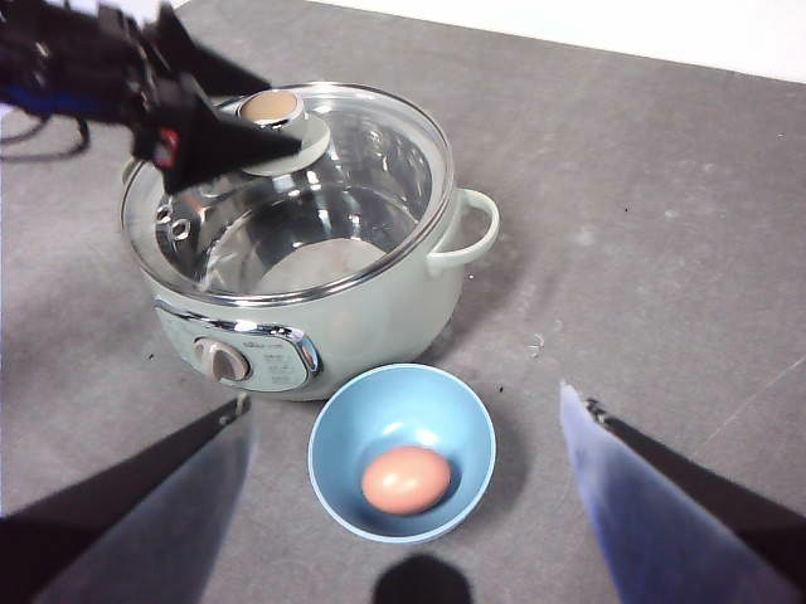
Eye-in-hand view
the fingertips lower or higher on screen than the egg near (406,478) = higher
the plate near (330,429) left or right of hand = left
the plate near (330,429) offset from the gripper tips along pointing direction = 22 centimetres
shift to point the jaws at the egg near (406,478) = left: 0 centimetres, down: 17 centimetres
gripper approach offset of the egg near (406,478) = 19 centimetres
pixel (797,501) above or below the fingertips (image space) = below
